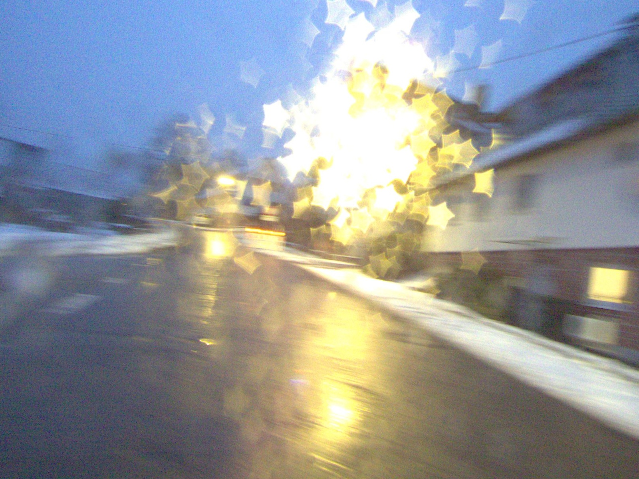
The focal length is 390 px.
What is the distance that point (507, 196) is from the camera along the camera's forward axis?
11765 mm

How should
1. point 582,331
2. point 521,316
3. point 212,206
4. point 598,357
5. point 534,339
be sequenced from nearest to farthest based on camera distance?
point 598,357 → point 534,339 → point 582,331 → point 521,316 → point 212,206

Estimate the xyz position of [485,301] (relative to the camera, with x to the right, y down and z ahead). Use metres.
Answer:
(4.44, 1.59, 10.31)

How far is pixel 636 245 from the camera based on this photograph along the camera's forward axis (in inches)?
294

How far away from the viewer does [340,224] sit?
2707 cm

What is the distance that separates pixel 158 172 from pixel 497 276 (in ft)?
72.7

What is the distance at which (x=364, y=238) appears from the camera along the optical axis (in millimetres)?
17900

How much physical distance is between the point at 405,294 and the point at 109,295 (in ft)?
26.8

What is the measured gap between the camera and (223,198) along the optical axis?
59.2 meters

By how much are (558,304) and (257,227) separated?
20672mm

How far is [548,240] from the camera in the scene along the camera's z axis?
9722 mm

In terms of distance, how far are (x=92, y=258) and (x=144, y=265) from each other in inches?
97.3

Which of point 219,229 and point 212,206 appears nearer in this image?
point 219,229

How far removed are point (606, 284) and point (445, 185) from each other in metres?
7.47

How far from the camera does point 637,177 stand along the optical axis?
7660mm

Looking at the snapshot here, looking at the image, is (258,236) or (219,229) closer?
(258,236)

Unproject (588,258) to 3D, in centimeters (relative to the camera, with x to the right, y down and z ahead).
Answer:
(603, 41, 856)

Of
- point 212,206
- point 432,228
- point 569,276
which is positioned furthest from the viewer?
point 212,206

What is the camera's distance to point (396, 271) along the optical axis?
15166 millimetres

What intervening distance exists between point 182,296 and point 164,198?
1955cm

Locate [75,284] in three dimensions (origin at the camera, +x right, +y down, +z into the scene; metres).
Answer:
(-4.79, 0.86, 7.96)

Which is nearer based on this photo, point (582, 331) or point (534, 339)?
point (534, 339)

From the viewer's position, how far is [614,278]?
9108mm
